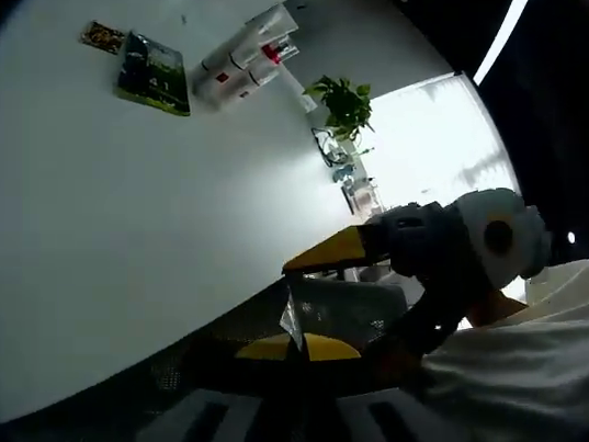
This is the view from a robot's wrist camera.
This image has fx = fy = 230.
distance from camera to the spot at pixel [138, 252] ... 15.6 cm
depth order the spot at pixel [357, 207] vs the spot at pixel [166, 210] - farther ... The spot at pixel [357, 207]
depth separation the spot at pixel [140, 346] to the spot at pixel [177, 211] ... 8.7 cm
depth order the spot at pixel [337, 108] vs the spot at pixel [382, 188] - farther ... The spot at pixel [382, 188]
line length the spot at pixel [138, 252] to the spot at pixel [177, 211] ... 6.6 cm
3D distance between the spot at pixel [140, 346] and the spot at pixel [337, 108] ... 119.6 cm
